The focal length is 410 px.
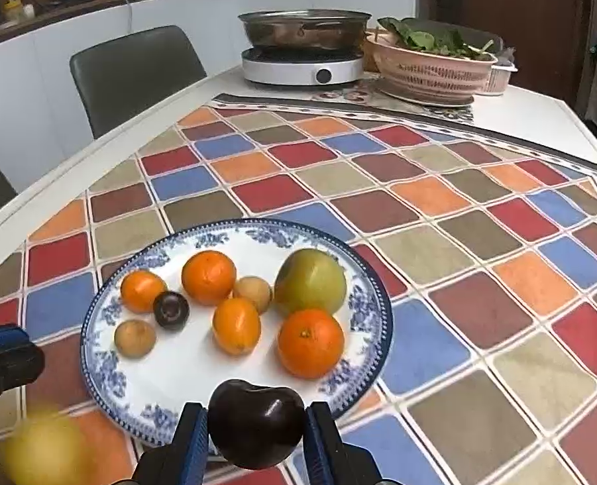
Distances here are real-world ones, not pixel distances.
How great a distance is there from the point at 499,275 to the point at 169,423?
284 millimetres

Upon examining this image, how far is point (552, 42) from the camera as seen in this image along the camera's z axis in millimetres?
1722

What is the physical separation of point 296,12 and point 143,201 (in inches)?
26.00

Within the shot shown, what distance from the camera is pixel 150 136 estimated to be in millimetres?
585

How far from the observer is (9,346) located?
124 mm

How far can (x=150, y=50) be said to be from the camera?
87.6 centimetres

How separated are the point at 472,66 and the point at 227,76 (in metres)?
0.520

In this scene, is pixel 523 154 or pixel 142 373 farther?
pixel 523 154

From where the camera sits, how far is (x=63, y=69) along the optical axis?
3.229 feet

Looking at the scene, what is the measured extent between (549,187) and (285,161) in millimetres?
350

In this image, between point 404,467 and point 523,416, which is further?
point 523,416

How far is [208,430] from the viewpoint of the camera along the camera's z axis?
11.2cm

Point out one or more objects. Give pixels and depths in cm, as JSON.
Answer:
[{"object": "green pear", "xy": [310, 279], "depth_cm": 25.4}, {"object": "dark red apple", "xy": [258, 423], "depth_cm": 10.5}, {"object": "blue-and-white plate", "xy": [182, 378], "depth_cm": 23.9}, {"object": "blurred yellow fruit", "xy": [48, 448], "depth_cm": 16.1}]

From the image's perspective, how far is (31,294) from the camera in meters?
0.306

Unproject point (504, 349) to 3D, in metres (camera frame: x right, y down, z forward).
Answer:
(0.150, 0.070, 0.260)

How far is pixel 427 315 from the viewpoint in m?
0.286

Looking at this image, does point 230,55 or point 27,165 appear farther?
point 230,55

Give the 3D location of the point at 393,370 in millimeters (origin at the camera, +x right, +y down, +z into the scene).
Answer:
(62, 80, 248)
